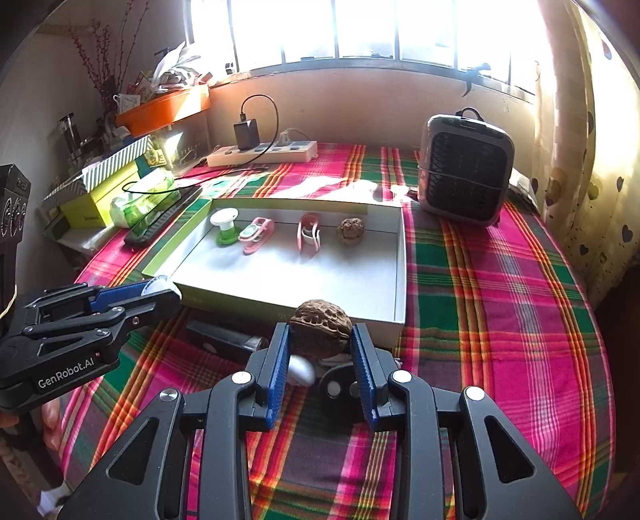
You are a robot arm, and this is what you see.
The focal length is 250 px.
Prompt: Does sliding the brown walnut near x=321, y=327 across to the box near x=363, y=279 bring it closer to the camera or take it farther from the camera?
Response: Farther

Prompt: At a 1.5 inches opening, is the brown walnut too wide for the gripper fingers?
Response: Nope

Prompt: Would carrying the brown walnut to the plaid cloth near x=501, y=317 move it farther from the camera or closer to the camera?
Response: Farther

